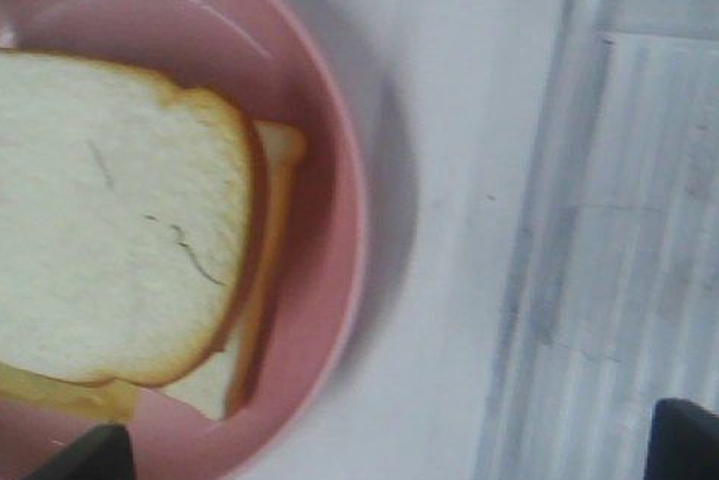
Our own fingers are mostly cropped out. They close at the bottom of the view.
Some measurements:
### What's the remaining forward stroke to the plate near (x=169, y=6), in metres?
0.185 metres.

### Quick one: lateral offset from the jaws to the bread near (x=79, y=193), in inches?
3.5 inches to the left.

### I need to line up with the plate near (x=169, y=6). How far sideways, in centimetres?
7.0 centimetres to the left.

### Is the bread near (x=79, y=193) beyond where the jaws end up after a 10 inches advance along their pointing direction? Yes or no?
No.

